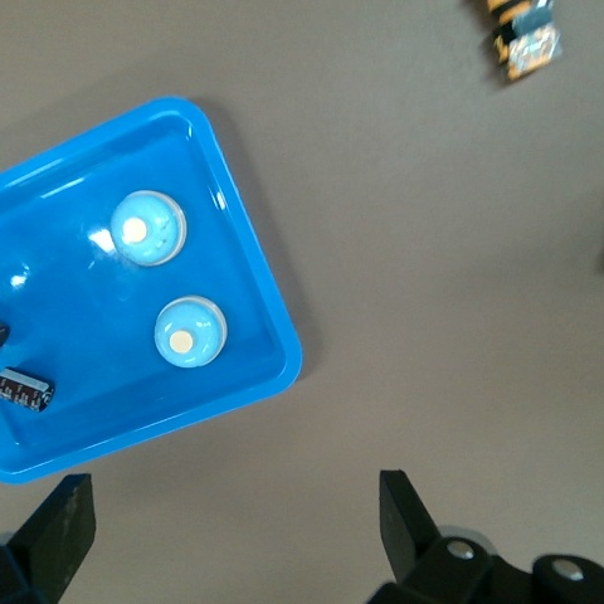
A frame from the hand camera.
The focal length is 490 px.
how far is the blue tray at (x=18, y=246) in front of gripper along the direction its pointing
29.5 cm
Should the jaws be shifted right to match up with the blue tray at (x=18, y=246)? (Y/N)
N
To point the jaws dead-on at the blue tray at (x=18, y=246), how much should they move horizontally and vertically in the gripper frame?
left 21.7 cm, then up 8.0 cm
